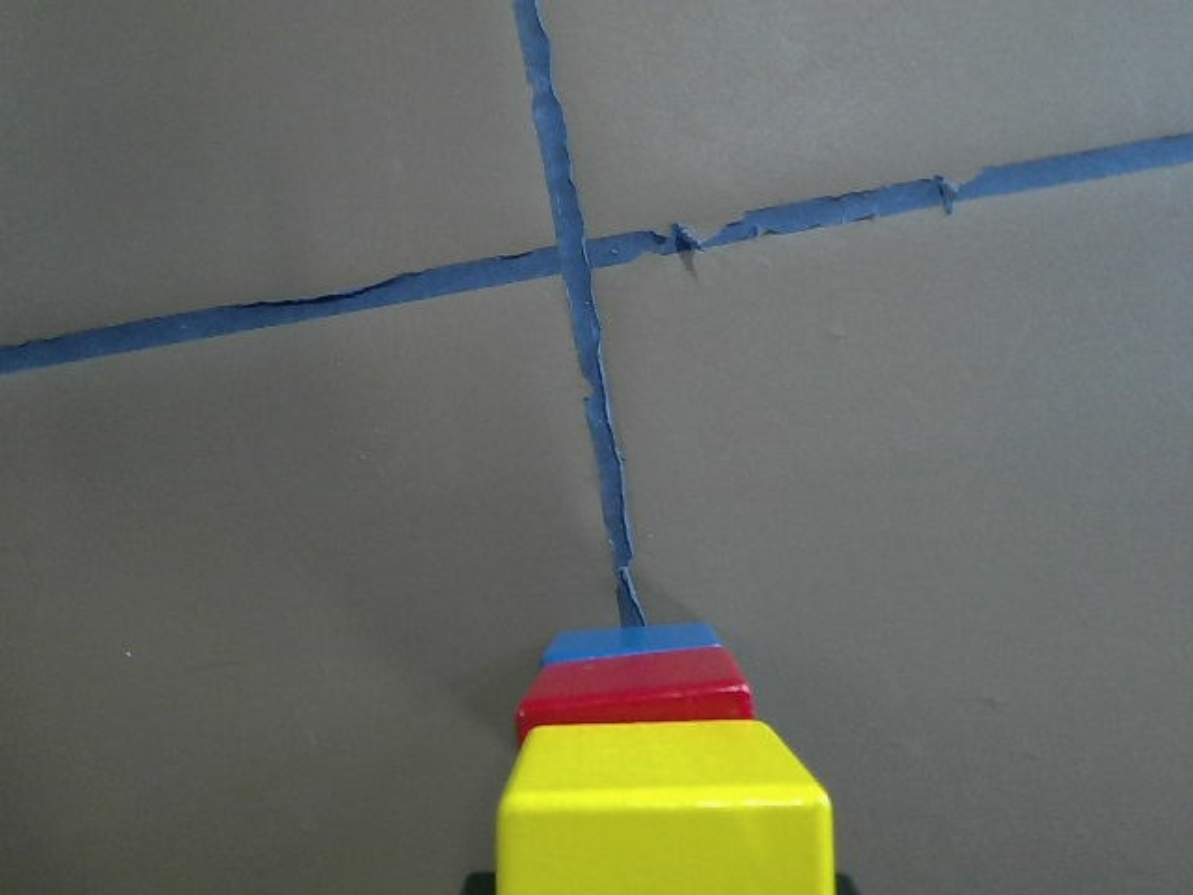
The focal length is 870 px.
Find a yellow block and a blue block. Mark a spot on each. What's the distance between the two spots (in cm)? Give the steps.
Yellow block: at (668, 806), depth ≈ 13.7 cm
Blue block: at (657, 638), depth ≈ 25.7 cm
Difference in the image plane ≈ 0.7 cm
Depth difference = 25.7 - 13.7 = 12.0 cm
Straight-line distance = √(difference in the image plane² + depth difference²) = √(0.7² + 12.0²) = 12.0 cm
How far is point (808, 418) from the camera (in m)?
0.28
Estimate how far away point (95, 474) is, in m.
0.29
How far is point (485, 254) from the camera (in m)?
0.29
